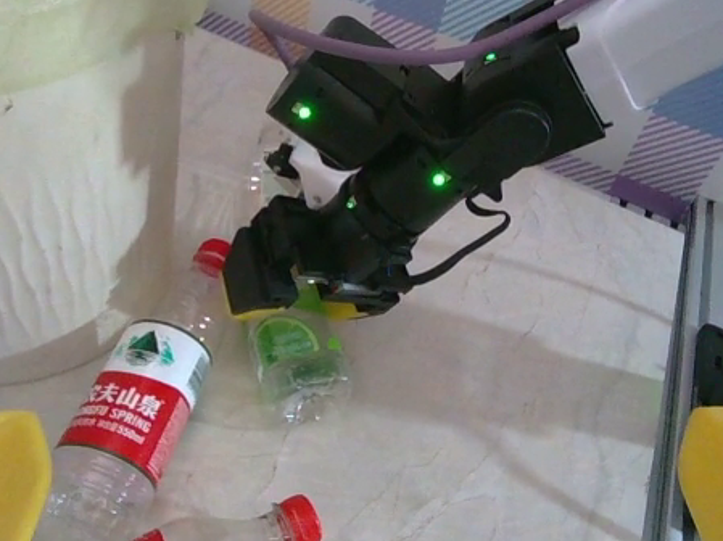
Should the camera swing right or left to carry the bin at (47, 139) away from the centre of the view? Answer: right
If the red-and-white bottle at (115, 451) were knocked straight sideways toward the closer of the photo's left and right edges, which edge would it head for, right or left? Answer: left
